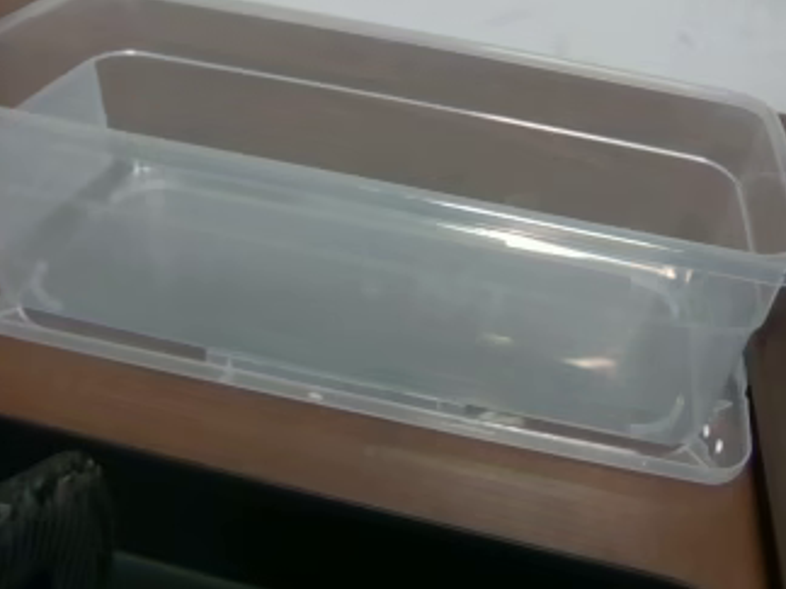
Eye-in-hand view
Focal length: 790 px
Specify the displacement of the fingertips to the black tray @ (263, 570), resolved along the gripper's left-right, up-down and forward-back axes.
=> 66 millimetres left / 127 millimetres down / 95 millimetres forward
